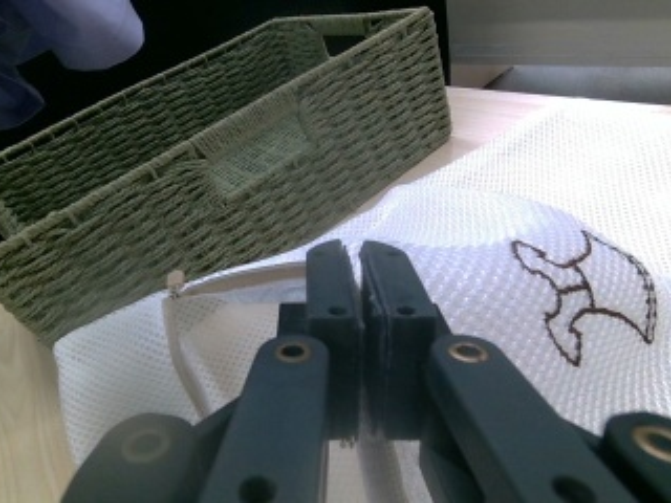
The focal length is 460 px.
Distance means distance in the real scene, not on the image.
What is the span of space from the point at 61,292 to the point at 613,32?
1435 millimetres

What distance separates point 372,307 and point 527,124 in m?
0.359

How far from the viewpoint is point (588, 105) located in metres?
0.390

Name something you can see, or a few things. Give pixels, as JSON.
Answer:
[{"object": "mesh bag", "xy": [539, 273]}]

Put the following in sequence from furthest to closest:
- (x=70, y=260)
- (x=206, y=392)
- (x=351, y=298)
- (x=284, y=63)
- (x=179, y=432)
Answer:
(x=284, y=63) → (x=70, y=260) → (x=206, y=392) → (x=351, y=298) → (x=179, y=432)

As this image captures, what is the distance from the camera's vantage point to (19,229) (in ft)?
1.402

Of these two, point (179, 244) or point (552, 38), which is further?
point (552, 38)

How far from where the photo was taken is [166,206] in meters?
0.298

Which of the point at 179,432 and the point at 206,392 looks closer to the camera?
the point at 179,432

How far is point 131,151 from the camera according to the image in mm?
501

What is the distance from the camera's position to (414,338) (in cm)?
7.8

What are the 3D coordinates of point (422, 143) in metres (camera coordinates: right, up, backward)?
(0.078, 0.097, -0.415)

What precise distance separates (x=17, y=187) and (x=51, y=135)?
6.3cm

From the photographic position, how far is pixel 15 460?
0.923 ft

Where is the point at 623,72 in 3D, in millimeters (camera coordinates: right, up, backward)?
(774, 483, -1258)

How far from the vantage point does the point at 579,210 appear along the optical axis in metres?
0.304

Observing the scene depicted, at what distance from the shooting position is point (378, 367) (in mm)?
82

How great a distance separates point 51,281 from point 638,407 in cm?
31.2
